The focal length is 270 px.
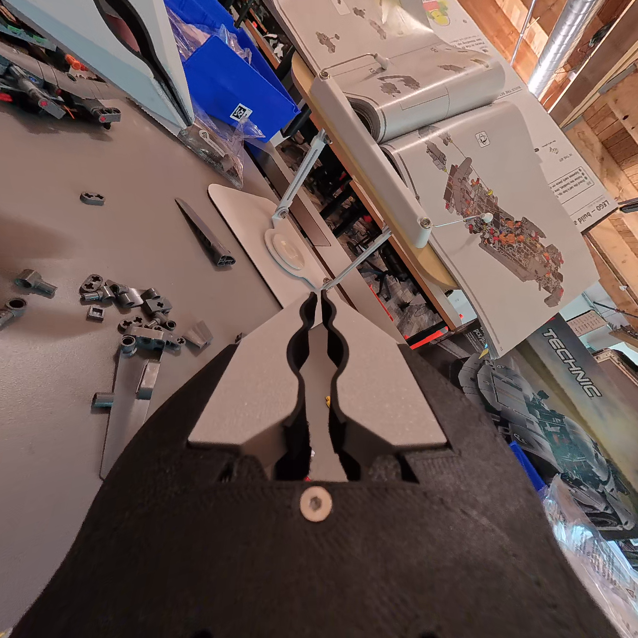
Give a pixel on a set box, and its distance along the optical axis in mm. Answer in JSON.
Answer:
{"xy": [552, 414], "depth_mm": 443}

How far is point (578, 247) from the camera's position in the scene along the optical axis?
0.32 meters

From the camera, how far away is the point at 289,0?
0.31m

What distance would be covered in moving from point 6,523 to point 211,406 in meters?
0.11

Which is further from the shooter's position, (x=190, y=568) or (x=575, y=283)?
(x=575, y=283)

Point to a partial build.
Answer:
(52,96)

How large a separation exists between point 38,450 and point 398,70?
0.44 metres

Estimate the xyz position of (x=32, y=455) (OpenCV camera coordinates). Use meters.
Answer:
(-0.126, 0.060, 0.117)

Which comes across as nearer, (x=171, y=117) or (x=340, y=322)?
(x=340, y=322)

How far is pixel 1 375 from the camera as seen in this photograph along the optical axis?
0.404ft

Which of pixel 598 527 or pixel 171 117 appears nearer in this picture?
pixel 171 117

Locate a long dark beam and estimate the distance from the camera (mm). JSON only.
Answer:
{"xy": [203, 231], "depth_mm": 271}

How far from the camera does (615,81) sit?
297.8cm

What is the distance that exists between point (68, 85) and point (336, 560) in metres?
0.34

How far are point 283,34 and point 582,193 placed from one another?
7.689 ft

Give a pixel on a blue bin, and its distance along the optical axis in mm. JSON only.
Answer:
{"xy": [235, 89], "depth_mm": 440}

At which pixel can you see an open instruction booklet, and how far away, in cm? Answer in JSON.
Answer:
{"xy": [483, 207], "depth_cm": 29.7}

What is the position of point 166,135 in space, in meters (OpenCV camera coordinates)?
(-0.187, -0.225, 0.329)

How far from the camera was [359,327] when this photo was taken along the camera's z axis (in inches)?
4.07

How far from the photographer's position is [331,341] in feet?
0.35

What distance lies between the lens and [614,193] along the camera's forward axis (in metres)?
4.01

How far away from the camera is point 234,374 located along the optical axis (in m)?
0.08
